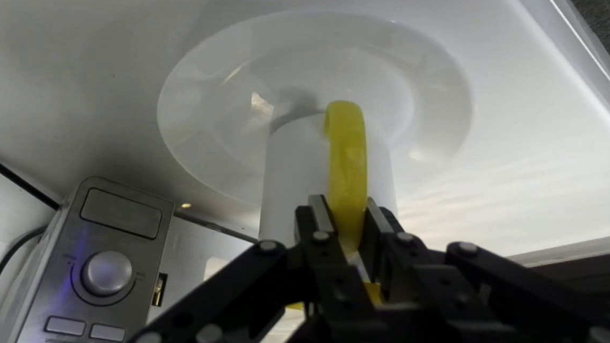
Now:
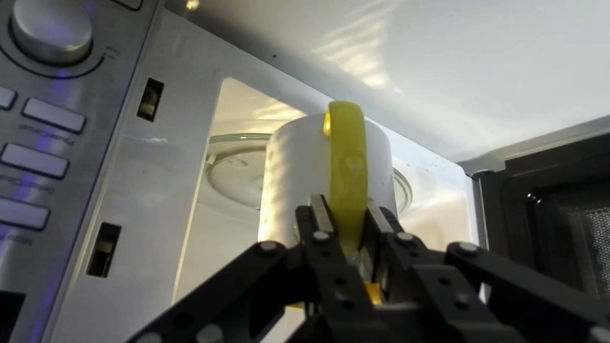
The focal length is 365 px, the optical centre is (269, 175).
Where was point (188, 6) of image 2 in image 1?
[182, 206]
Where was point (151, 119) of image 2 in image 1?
[159, 304]
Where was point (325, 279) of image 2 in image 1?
on the gripper
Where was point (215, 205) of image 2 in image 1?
hidden
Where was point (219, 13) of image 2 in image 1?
[204, 210]
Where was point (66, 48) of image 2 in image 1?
[116, 287]
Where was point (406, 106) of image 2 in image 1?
hidden
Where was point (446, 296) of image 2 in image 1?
on the gripper
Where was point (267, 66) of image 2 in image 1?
[237, 239]
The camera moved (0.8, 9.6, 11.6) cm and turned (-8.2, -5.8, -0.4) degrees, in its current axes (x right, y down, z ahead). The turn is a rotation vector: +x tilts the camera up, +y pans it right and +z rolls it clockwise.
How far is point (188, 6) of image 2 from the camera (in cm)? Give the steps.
Same point in image 1: (182, 206)
Lens distortion: small
Without the rotation = (182, 206) rotated by (8.2, 5.8, 0.4) degrees = (220, 153)
Disparity in y = 153 − 6 = 147 px
Pixels from centre = 153 − 175 = -22 px
Depth = (focal length × move down − pixels from centre × move ahead) / disparity = (365 × 9.6 − (-22) × 11.6) / 147 = (3504 − (-255.2)) / 147 = 3759.2 / 147 = 25.6 cm
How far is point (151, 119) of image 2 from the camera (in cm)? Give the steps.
Same point in image 1: (159, 304)
Lens distortion: small
Without the rotation = (159, 304) rotated by (8.2, 5.8, 0.4) degrees = (201, 245)
Disparity in y = 245 − 119 = 126 px
Pixels from centre = 245 − 175 = 70 px
Depth = (focal length × move down − pixels from centre × move ahead) / disparity = (365 × 9.6 − 70 × 11.6) / 126 = (3504 − 812) / 126 = 2692 / 126 = 21.4 cm
